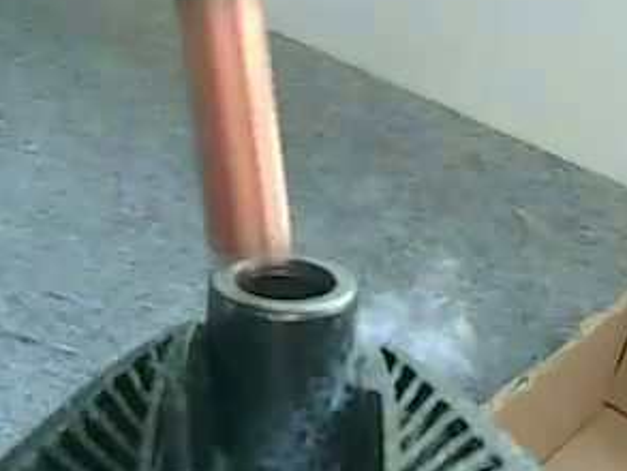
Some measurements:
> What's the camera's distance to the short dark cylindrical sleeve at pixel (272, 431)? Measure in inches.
4.4in
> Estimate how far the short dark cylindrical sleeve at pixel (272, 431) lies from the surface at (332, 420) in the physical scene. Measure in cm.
0.7cm
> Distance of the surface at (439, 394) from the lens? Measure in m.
0.110m
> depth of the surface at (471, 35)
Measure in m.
0.517m
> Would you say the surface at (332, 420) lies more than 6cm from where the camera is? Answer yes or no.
Yes
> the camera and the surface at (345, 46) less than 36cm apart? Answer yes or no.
No
